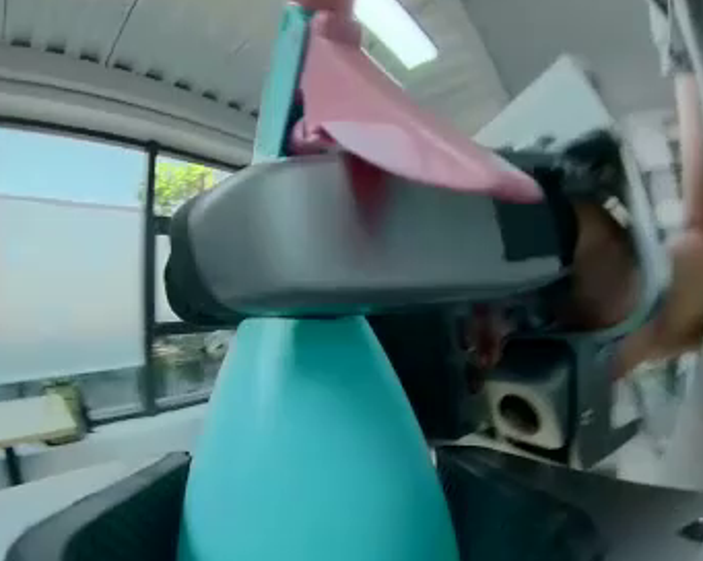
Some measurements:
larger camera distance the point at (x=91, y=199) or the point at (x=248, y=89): The point at (x=248, y=89)
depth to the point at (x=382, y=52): 193 centimeters
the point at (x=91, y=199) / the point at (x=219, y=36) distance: 147 centimeters
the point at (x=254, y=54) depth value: 182 centimeters
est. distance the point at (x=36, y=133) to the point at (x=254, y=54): 168 centimeters
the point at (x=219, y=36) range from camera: 160 centimeters
